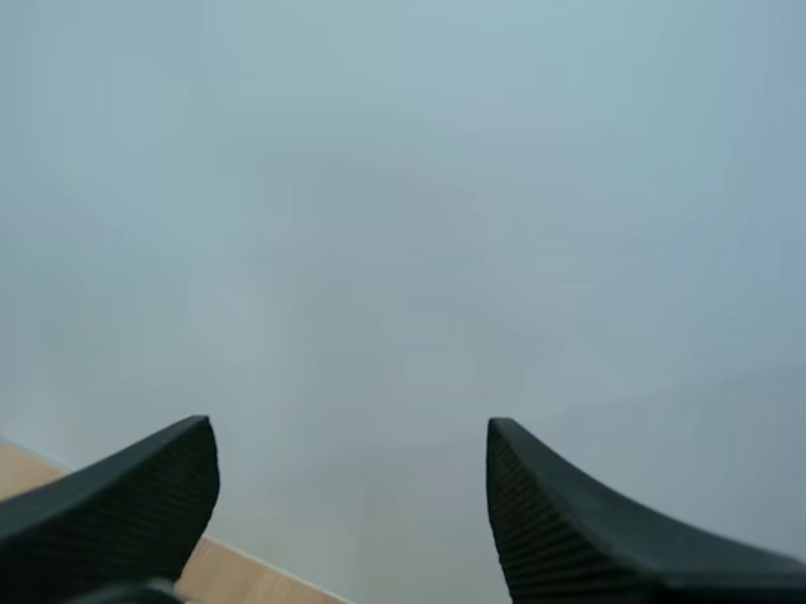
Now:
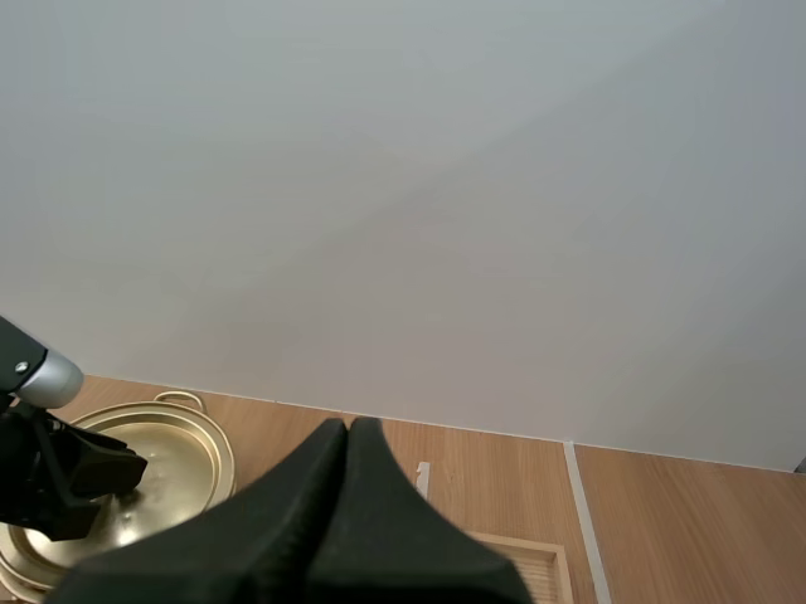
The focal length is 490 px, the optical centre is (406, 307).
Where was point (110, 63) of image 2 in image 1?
[179, 203]
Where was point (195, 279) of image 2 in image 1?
[246, 444]
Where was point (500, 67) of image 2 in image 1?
[718, 291]
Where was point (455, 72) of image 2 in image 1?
[639, 286]
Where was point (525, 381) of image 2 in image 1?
out of view
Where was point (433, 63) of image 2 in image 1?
[607, 269]
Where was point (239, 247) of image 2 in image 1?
[301, 426]
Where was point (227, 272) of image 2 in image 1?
[283, 447]
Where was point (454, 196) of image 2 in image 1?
[602, 441]
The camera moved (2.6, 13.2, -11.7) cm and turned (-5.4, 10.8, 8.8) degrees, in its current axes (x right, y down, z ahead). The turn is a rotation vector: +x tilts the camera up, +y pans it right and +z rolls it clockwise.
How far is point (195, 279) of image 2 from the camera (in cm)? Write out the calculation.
Same point in image 1: (246, 444)
Lens distortion: small
With the camera's turn undone = (246, 444) rotated by (5.4, -10.8, -8.8) degrees = (163, 435)
Shift in y = 435 − 279 = 156 px
Pixels from centre = 435 − 307 = 128 px
Depth = (focal length × move down − pixels from centre × move ahead) ÷ shift = (490 × 13.2 − 128 × (-11.7)) ÷ 156 = (6468 − (-1497.6)) ÷ 156 = 7965.6 ÷ 156 = 51.1 cm
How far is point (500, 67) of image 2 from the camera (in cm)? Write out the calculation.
Same point in image 1: (718, 291)
Lens distortion: small
With the camera's turn undone = (718, 291) rotated by (5.4, -10.8, -8.8) degrees = (595, 211)
Shift in y = 211 − 67 = 144 px
Pixels from centre = 211 − 307 = -96 px
Depth = (focal length × move down − pixels from centre × move ahead) ÷ shift = (490 × 13.2 − (-96) × (-11.7)) ÷ 144 = (6468 − 1123.2) ÷ 144 = 5344.8 ÷ 144 = 37.1 cm
